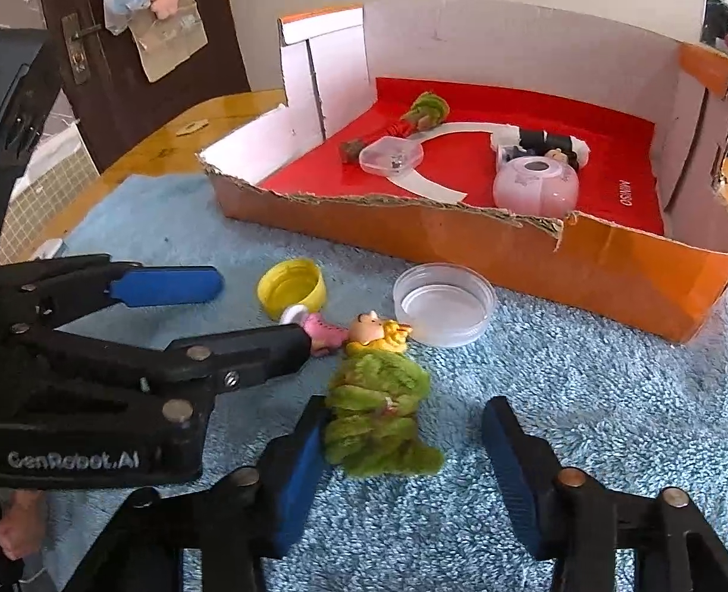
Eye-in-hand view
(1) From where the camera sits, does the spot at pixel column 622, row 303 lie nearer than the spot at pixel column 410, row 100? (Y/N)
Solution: Y
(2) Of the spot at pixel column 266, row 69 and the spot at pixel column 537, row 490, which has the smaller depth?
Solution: the spot at pixel column 537, row 490
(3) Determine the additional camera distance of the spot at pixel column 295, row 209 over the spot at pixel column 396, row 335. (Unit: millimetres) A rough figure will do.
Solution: 51 mm
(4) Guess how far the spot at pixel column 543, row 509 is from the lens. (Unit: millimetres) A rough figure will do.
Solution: 60 mm
